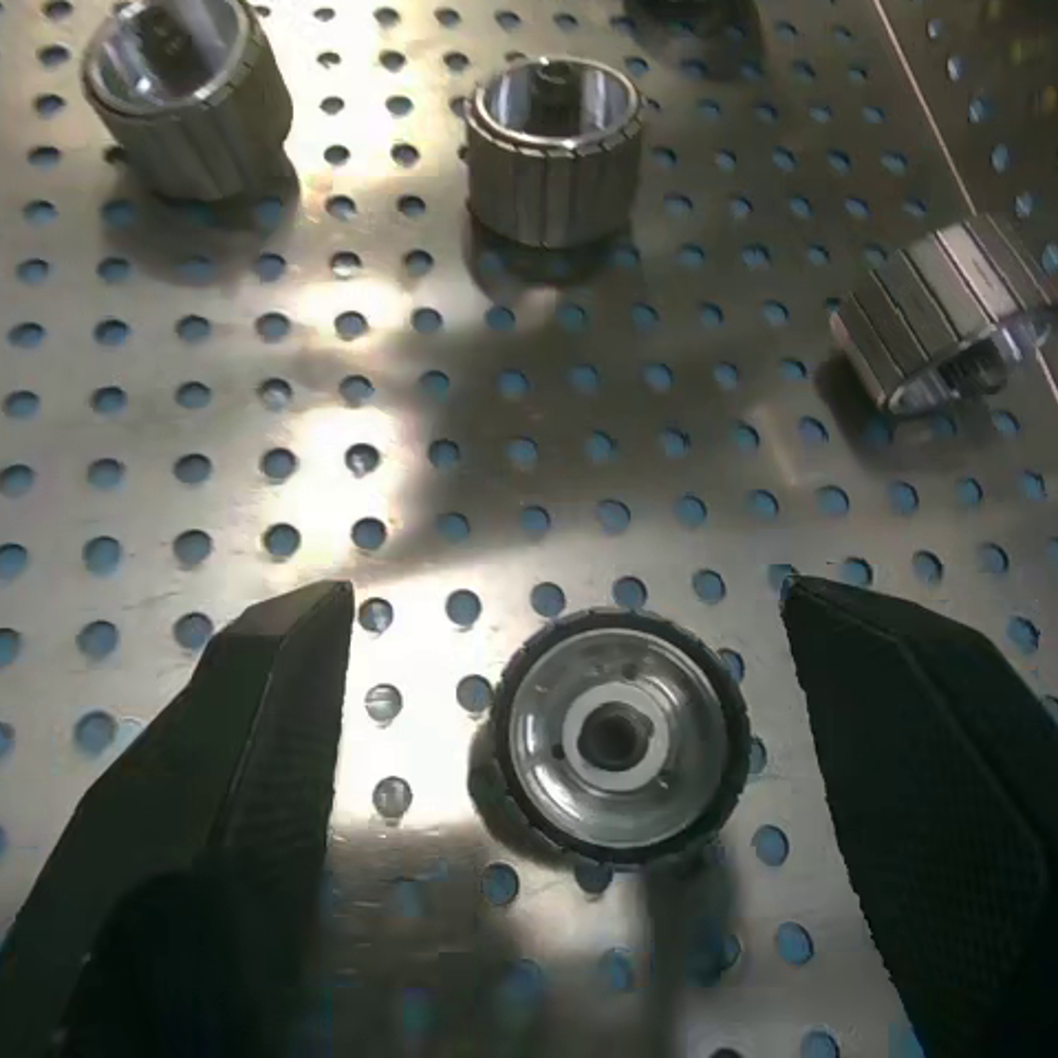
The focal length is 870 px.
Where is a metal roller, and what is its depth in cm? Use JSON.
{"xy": [554, 122], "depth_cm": 16.7}
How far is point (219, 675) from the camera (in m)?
0.077
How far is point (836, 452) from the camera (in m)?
0.168
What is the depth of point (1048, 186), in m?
0.185
